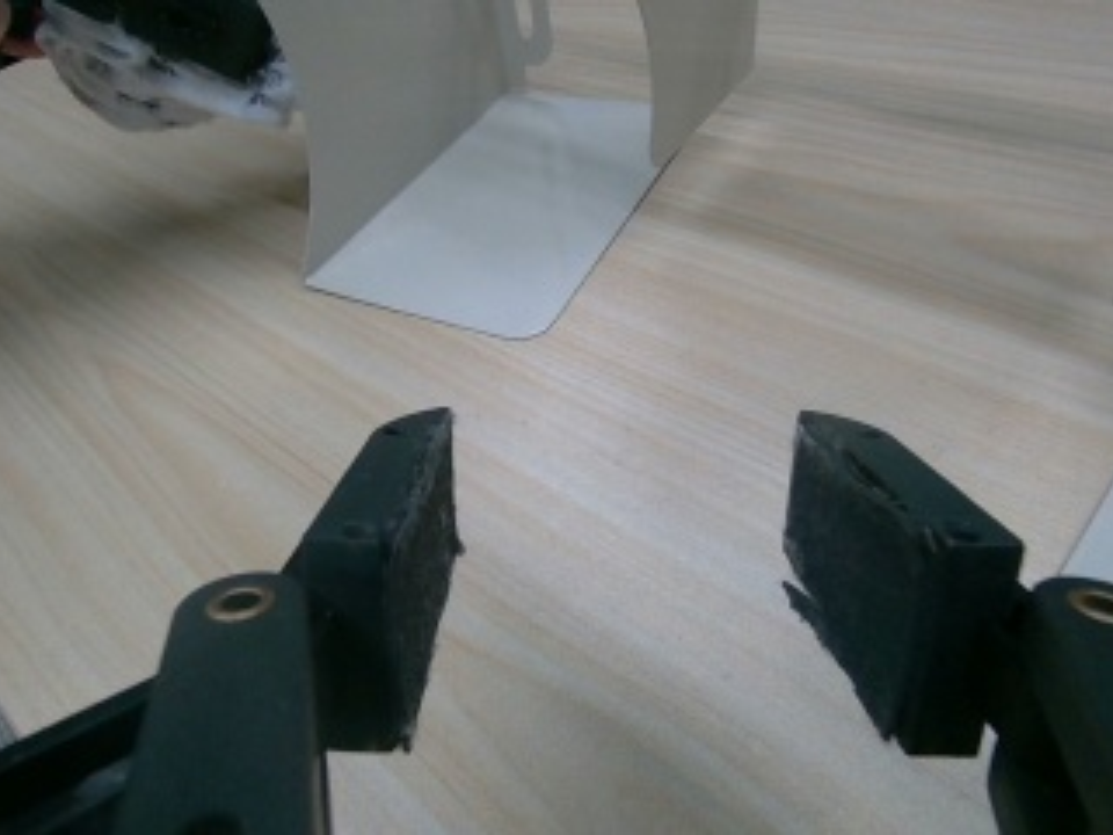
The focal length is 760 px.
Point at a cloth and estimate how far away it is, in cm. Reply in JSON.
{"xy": [154, 95], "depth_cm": 23.8}
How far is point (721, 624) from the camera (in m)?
0.147
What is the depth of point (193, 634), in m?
0.063
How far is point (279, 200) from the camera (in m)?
0.282
